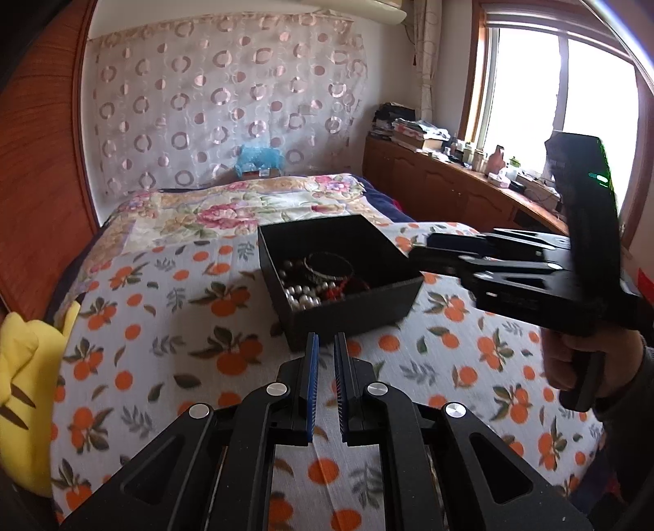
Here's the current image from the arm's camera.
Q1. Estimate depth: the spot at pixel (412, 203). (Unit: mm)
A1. Approximately 1741 millimeters

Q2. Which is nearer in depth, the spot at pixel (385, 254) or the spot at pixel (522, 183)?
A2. The spot at pixel (385, 254)

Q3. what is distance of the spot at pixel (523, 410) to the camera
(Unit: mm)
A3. Approximately 166 millimeters

